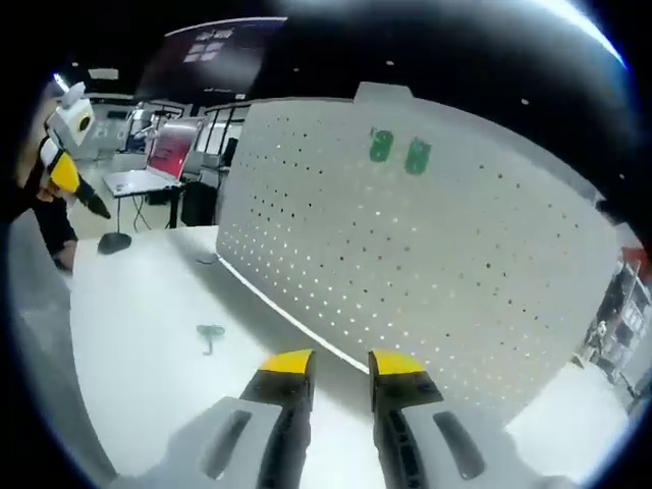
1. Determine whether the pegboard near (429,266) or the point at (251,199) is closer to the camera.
The pegboard near (429,266), it seems.
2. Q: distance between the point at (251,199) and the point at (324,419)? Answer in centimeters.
Roughly 38.1 cm in a straight line.
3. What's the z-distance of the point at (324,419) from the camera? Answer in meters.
0.203 m.
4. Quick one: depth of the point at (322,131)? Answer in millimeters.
It's about 289 mm away.
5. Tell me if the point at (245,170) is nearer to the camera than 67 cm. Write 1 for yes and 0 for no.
1
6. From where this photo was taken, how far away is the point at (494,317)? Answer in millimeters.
Approximately 209 mm.
